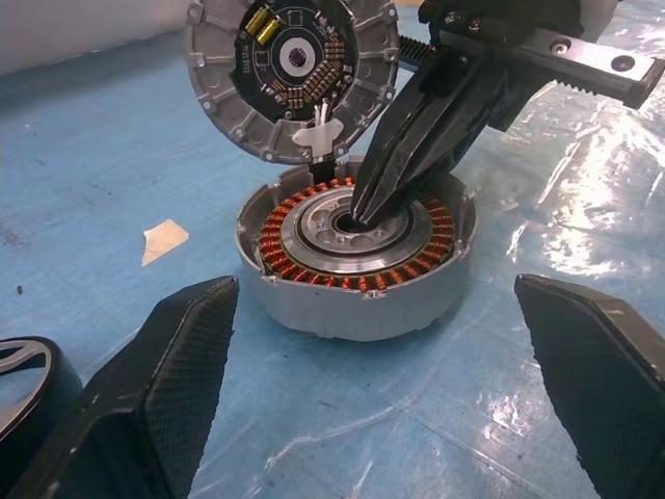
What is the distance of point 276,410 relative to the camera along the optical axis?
141 mm

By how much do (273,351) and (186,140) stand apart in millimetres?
211

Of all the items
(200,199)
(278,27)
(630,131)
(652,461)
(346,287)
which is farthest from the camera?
(630,131)

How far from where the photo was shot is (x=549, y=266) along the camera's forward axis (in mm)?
183

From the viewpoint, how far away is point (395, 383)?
0.14m

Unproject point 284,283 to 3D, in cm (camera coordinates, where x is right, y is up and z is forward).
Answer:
(-1.6, -1.0, 13.4)

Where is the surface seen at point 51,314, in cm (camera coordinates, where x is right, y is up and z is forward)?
(-12.6, -2.8, 18.0)

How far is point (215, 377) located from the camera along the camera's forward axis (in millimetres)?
88

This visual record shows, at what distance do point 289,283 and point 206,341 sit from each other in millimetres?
53

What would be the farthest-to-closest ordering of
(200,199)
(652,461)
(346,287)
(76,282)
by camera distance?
(200,199), (76,282), (346,287), (652,461)

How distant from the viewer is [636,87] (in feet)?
0.38

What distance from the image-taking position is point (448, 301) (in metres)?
0.14

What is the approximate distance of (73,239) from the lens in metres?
0.22

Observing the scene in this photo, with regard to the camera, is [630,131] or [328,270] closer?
[328,270]

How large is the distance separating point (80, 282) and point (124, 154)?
0.14 metres

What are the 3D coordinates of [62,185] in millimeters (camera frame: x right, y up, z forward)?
(-181, 45, 270)

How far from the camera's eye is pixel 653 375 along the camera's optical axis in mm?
60

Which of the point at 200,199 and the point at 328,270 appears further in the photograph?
the point at 200,199

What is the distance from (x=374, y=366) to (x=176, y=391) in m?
0.09

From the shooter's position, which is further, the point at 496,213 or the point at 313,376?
the point at 496,213

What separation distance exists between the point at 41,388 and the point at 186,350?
0.07 metres

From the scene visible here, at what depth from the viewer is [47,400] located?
0.11m

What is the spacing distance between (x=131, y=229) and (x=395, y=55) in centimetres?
16.3
